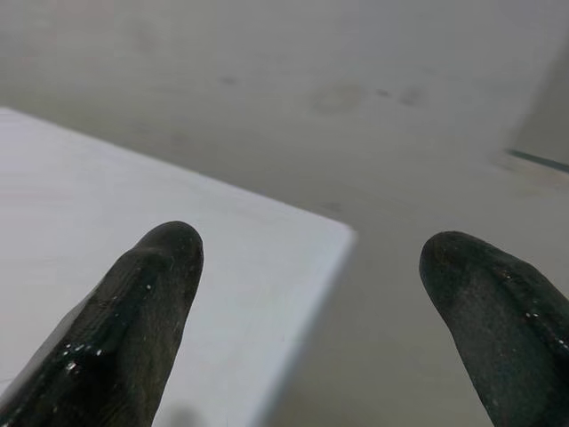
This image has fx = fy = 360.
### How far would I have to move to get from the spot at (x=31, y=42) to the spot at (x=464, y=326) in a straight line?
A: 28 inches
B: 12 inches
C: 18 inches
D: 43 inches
D

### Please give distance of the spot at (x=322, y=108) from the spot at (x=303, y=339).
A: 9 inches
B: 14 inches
B

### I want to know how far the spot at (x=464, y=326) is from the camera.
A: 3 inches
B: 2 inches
A

